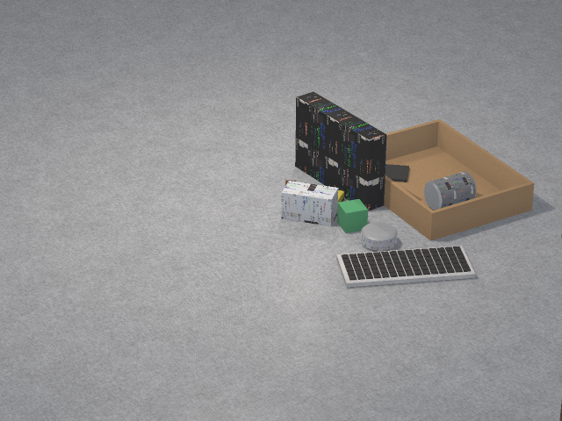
How far is the can @ column 378, row 236 from me, looking through this camera in metres? 4.56 meters
camera to the tile @ column 397, row 172 distance pls
Measure in metres. 4.89 meters
Find the distance between the box @ column 340, row 150 and the camera. Measure in metres. 4.75 meters
Tell me if the keyboard @ column 405, row 266 is farther away than the surface at column 357, row 85. Answer yes or no. No
